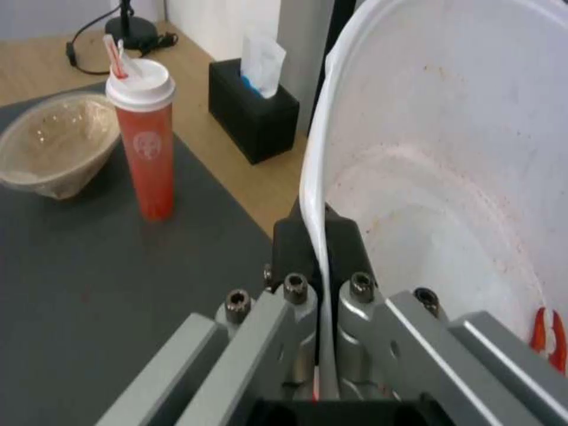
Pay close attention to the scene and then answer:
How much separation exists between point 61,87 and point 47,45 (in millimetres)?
184

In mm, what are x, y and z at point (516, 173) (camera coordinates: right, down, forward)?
(153, -19, 189)

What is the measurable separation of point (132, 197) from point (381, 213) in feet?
1.57

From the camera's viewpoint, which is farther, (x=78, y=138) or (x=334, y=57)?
(x=78, y=138)

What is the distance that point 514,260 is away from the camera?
19.3 centimetres

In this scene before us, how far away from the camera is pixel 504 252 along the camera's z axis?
0.20 metres

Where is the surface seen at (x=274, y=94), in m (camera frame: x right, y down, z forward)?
(-0.025, -0.200, 0.652)

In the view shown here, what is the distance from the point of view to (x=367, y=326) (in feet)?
0.28

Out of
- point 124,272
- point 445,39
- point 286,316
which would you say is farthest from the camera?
point 124,272

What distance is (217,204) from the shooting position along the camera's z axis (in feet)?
1.83

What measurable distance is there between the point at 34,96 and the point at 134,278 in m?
0.47

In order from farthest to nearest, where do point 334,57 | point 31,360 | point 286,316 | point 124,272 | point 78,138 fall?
point 78,138
point 124,272
point 31,360
point 334,57
point 286,316

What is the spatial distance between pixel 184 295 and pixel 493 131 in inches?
16.05

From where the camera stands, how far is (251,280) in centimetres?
47.5

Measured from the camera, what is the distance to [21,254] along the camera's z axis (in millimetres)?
424

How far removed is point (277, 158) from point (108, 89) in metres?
0.38

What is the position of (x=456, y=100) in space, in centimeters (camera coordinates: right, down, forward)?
(11.1, -5.4, 18.5)

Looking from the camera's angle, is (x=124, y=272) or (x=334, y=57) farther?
(x=124, y=272)

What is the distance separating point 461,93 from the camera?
0.18 meters

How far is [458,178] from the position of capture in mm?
201

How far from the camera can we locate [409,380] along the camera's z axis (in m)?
0.07

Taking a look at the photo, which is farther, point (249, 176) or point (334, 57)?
point (249, 176)

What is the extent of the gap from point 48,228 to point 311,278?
52.9 centimetres
